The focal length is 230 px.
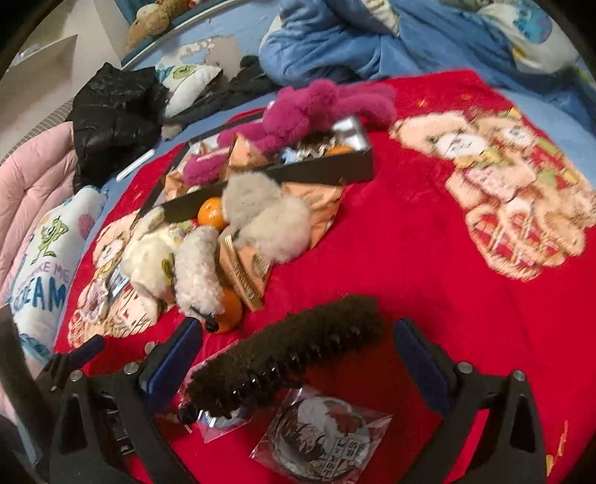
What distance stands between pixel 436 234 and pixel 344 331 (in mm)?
108

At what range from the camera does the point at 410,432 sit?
87mm

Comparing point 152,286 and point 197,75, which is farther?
point 197,75

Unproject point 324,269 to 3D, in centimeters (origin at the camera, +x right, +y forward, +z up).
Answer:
(2.1, 17.5, -1.3)

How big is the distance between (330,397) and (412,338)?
6.4 cm

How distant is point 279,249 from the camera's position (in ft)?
0.56

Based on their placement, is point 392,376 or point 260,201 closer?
point 392,376

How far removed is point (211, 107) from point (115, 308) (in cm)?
72.3

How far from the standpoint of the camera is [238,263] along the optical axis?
163mm

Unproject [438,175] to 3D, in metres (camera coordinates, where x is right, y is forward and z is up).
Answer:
(0.141, 0.189, 0.078)

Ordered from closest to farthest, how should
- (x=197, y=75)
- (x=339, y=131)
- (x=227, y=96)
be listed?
(x=339, y=131)
(x=227, y=96)
(x=197, y=75)

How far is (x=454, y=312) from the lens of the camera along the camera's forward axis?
0.391 ft

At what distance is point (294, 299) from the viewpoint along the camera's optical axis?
166mm

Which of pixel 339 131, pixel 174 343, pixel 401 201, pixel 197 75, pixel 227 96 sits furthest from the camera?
pixel 197 75

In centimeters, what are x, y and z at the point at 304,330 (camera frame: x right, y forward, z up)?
(0.4, 11.9, -4.2)

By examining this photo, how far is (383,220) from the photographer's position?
18.4cm

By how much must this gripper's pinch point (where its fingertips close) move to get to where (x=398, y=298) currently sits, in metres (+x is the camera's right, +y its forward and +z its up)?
(0.066, 0.012, 0.006)

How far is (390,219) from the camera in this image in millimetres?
182

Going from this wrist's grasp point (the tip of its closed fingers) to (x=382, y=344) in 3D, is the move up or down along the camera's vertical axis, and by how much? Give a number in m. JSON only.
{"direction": "down", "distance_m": 0.020}

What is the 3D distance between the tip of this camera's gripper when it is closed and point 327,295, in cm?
3.8

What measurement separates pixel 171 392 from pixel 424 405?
0.13 m

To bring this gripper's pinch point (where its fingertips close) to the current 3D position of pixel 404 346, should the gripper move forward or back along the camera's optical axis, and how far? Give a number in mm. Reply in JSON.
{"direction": "back", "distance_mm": 39}

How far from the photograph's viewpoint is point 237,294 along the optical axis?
17.1 cm

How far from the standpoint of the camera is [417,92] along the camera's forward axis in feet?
1.03

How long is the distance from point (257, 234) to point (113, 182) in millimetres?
791

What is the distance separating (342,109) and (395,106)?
146 millimetres

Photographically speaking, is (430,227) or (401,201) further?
(401,201)
